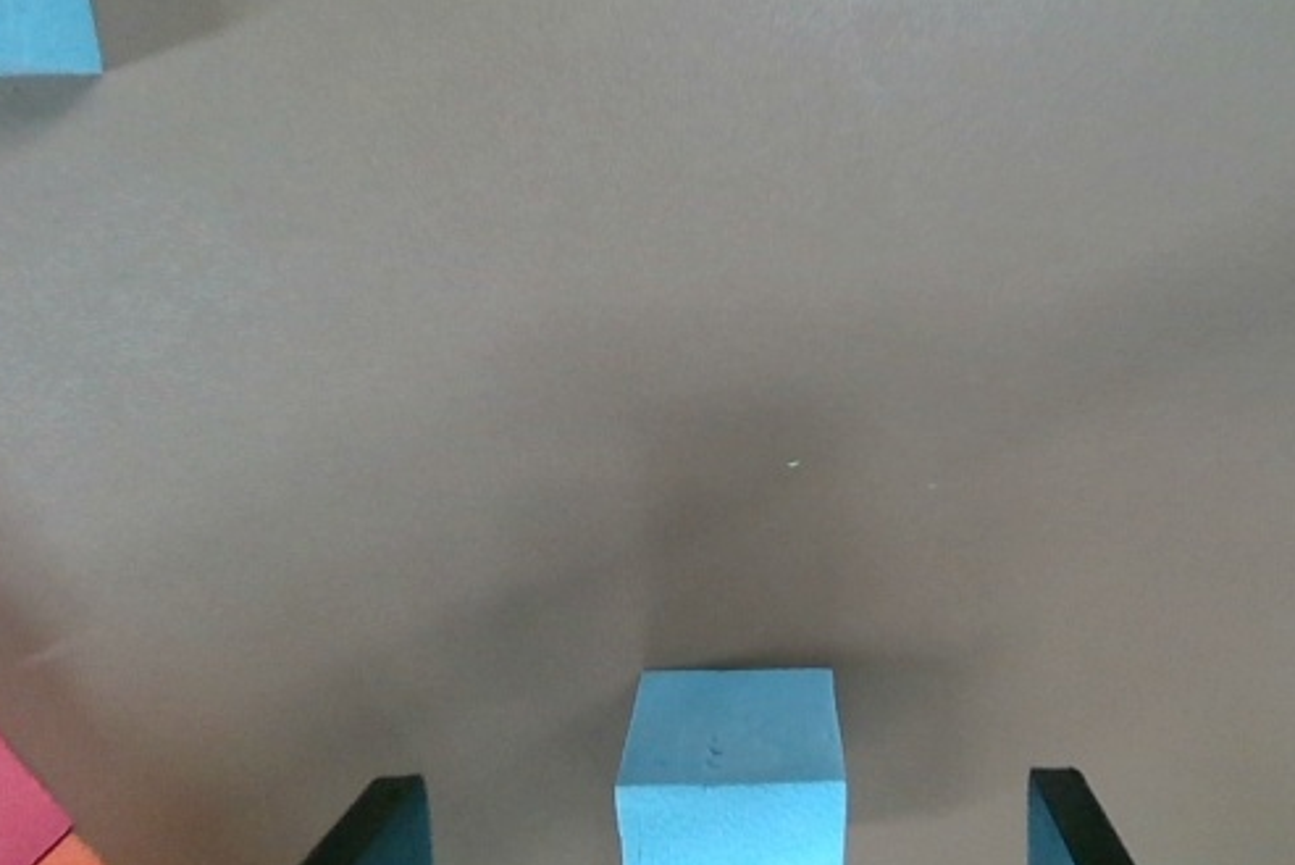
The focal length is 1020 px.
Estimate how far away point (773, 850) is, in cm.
26.5
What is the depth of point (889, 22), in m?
0.269
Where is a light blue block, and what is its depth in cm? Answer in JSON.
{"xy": [731, 850], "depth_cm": 26.5}
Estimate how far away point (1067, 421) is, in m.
0.299
